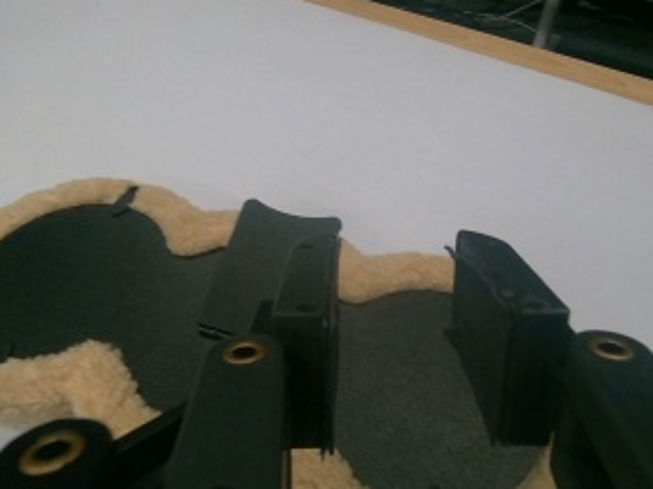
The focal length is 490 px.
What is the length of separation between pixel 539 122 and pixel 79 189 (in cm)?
29.9

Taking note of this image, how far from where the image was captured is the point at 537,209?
287 millimetres

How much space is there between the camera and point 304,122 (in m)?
0.348

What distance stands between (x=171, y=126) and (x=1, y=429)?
21.2cm

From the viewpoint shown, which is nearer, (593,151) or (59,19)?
(593,151)

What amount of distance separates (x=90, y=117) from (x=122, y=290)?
0.610 ft

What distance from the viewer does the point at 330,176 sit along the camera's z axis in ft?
1.028

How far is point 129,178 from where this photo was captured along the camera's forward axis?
12.46 inches

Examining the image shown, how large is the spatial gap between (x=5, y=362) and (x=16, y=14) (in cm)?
39.6

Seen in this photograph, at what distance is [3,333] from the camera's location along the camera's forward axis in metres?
0.217

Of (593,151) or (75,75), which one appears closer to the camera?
(593,151)

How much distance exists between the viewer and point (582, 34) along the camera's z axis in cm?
167.7

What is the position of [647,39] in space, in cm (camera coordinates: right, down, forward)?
(115.0, -73.6, 166.4)

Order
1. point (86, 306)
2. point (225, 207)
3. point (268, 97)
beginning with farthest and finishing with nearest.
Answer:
1. point (268, 97)
2. point (225, 207)
3. point (86, 306)

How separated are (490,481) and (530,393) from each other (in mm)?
112

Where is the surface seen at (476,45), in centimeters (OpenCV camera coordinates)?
(12.9, -17.1, 40.9)

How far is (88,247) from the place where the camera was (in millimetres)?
246

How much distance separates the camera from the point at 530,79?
0.374 meters

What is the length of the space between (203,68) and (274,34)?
77 millimetres

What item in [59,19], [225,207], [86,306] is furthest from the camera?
[59,19]

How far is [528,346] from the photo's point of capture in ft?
0.236

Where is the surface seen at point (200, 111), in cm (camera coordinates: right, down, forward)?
(-9.1, -9.7, 36.0)

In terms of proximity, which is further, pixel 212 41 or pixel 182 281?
pixel 212 41
